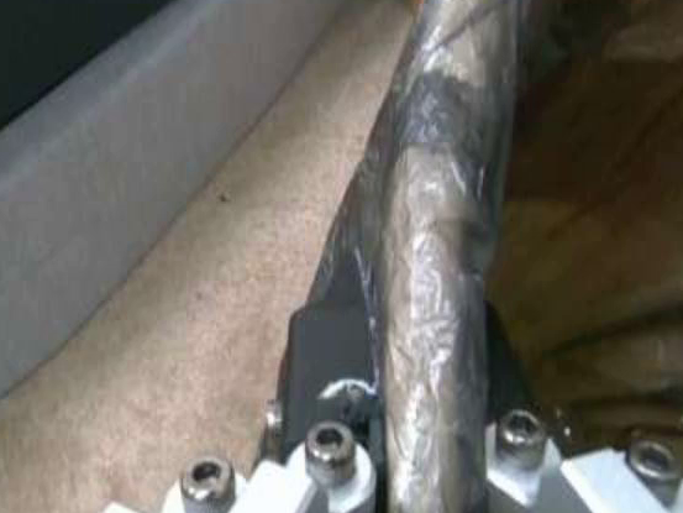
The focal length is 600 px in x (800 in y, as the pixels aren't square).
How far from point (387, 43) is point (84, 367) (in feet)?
1.845

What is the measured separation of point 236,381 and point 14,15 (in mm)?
306

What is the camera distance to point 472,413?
0.109 metres

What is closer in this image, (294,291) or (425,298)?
(425,298)

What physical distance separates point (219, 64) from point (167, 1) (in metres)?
0.100

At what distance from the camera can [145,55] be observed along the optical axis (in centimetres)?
57.9

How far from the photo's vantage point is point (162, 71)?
60.5cm

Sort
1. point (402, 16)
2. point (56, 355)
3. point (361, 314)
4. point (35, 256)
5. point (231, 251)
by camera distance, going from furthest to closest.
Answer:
1. point (402, 16)
2. point (231, 251)
3. point (56, 355)
4. point (35, 256)
5. point (361, 314)

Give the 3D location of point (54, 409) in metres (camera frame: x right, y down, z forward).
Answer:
(-0.277, 0.113, 0.564)

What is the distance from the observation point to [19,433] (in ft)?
1.792

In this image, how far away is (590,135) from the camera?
0.218 metres

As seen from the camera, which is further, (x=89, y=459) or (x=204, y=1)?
(x=204, y=1)

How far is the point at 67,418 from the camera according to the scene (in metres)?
0.560

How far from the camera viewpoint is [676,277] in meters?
0.243

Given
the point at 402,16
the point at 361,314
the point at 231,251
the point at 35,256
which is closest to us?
the point at 361,314

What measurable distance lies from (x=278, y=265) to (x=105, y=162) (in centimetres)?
20.1

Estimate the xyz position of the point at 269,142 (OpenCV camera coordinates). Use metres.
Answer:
(-0.092, -0.107, 0.786)

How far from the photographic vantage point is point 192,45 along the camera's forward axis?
0.632 meters

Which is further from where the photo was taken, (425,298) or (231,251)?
(231,251)

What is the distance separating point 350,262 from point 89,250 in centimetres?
49.6

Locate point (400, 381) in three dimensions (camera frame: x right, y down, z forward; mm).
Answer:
(11, 18, 112)

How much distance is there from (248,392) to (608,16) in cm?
46.5

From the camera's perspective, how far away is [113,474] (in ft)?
1.738
